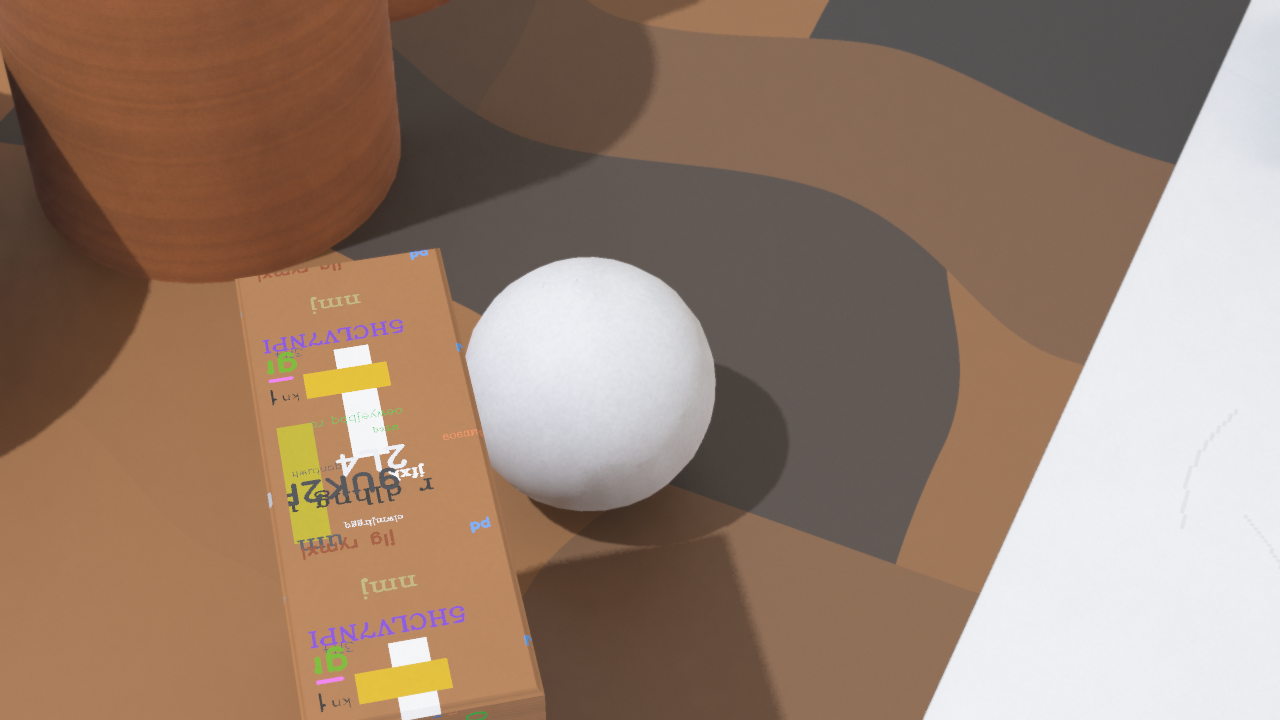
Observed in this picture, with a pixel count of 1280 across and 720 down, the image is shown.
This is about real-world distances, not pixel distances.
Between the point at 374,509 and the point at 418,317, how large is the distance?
34mm

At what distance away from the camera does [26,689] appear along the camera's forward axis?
39.4 cm

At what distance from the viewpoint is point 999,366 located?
0.44m

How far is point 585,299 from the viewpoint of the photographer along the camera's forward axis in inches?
15.53

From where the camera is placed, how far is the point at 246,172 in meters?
0.44

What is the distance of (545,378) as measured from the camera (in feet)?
1.28

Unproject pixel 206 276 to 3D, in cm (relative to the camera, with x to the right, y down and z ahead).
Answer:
(-8.1, -1.6, 45.6)

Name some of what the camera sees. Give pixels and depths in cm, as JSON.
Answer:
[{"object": "ball", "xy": [590, 383], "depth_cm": 38.9}]

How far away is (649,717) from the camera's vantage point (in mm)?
391

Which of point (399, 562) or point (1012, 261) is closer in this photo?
point (399, 562)

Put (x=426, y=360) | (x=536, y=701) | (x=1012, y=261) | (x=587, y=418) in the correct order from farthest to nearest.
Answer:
(x=1012, y=261)
(x=587, y=418)
(x=426, y=360)
(x=536, y=701)

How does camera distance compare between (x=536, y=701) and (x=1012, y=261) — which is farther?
(x=1012, y=261)

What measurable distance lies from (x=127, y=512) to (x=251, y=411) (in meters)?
0.03

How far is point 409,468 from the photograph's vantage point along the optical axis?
315 mm

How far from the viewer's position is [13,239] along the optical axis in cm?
46.5

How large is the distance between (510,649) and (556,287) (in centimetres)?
11.3

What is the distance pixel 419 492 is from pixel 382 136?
165mm

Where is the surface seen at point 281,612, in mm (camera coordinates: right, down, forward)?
(-60, 42, 405)
